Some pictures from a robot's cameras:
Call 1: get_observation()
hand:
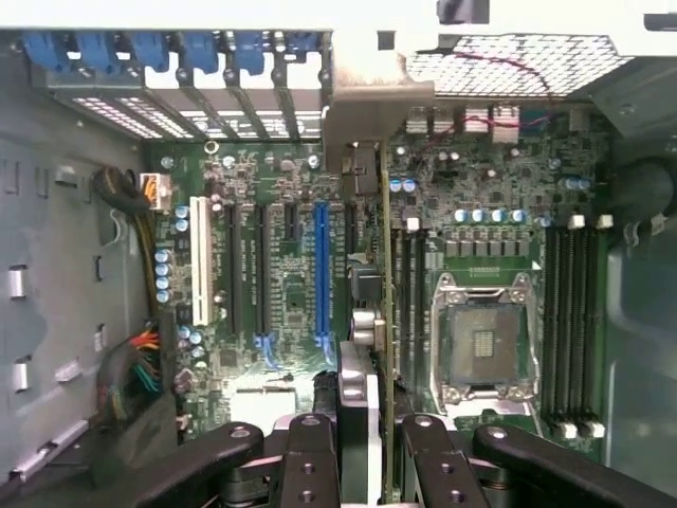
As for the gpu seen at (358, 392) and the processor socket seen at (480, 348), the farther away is the processor socket.
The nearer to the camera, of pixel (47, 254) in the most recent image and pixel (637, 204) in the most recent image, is pixel (47, 254) in the most recent image.
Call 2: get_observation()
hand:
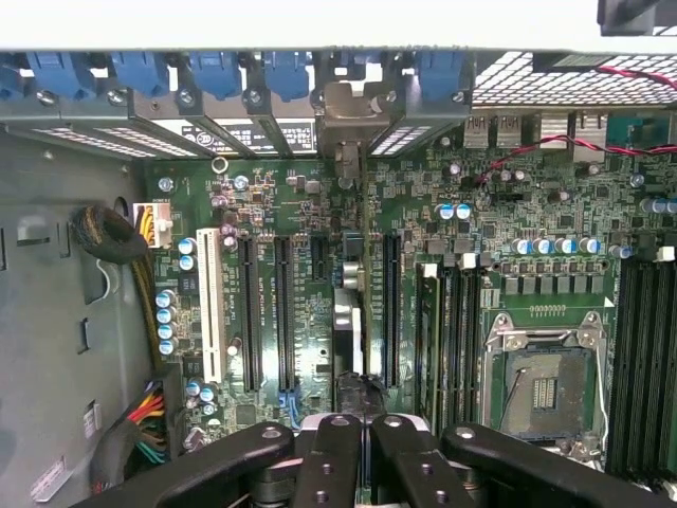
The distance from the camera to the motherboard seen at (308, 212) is 236mm.
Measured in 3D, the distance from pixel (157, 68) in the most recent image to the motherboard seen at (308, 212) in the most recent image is 132mm.
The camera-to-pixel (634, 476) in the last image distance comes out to 258mm.
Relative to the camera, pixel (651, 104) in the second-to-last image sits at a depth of 213mm.
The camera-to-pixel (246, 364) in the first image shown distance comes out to 293mm.
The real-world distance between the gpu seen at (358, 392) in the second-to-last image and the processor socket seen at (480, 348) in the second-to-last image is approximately 203mm.
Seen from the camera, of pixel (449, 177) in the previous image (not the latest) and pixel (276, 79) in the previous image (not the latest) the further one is pixel (449, 177) in the previous image (not the latest).
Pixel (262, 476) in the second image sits 93mm from the camera.
